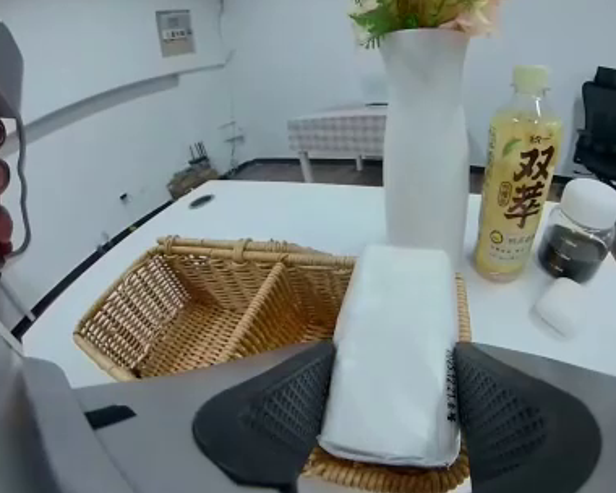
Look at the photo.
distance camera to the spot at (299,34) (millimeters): 2071
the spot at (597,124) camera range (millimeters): 795
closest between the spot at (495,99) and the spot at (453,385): spot at (453,385)
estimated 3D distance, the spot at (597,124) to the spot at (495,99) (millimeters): 878
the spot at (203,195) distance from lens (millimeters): 621
